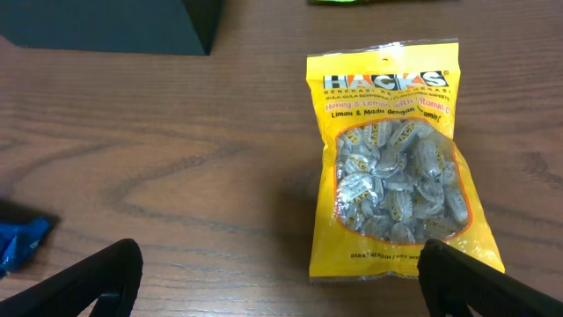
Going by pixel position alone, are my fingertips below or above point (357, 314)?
above

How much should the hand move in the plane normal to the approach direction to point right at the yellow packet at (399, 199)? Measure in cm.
7.4 cm to the right, then 2.6 cm down

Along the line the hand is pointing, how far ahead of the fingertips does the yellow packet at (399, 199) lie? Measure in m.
0.078 m

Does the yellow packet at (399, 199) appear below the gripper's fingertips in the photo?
no

